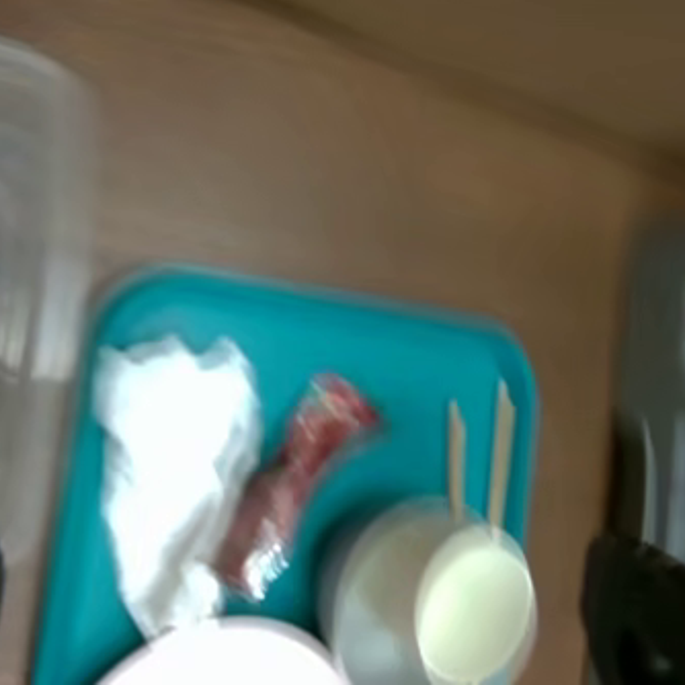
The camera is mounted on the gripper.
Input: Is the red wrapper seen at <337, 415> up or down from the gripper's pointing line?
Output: down
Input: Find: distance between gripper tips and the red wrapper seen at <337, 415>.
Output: roughly 31.2 centimetres
